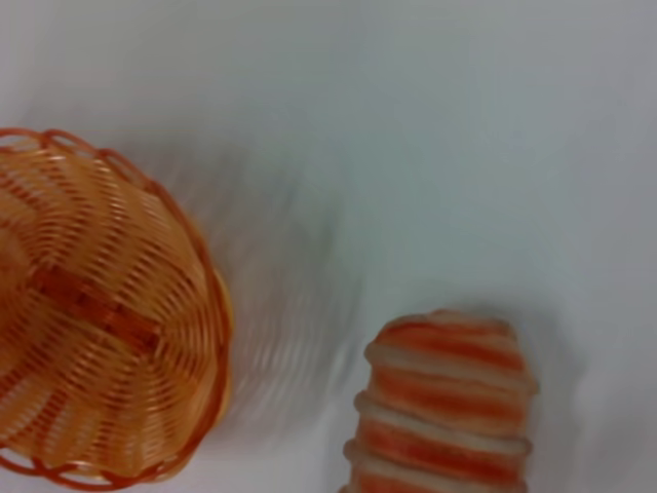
Find the distance between the spot at pixel <71, 319> and the camera. I need it in inches. A rough figure will do. 12in
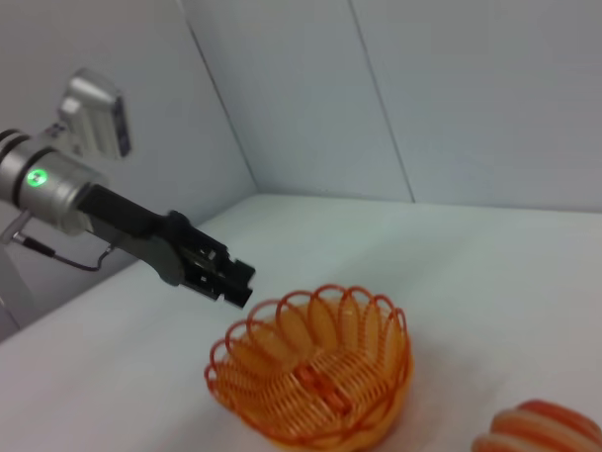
Find the distance between the spot at pixel <531, 178> and the camera. I need it in inches. A rough figure will do. 22in
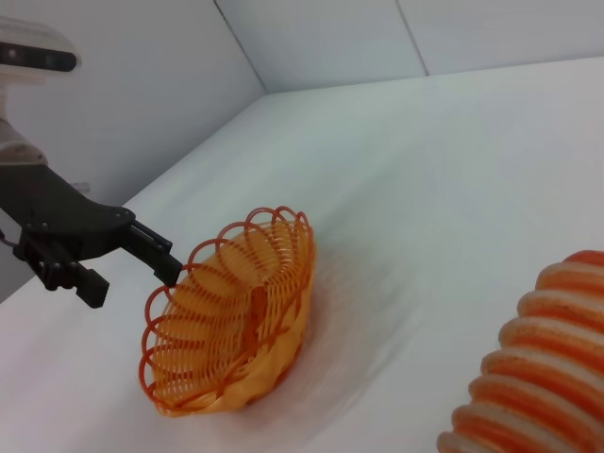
Find the distance between the spot at pixel <333, 402> and the camera. I need it in inches. A rough figure will do. 13in
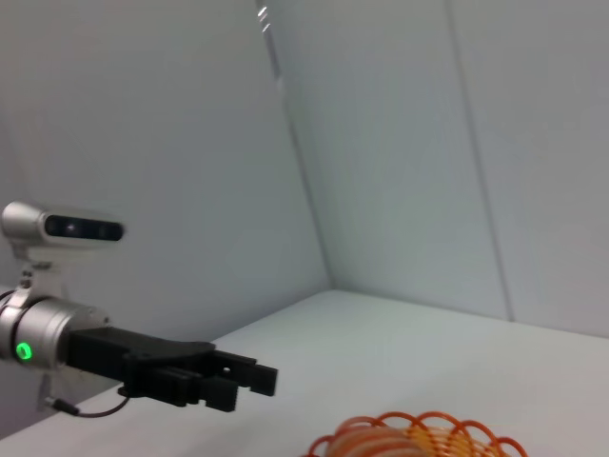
Find the distance between the spot at pixel <212, 112> and the camera. I need it in inches. A rough figure will do. 36in
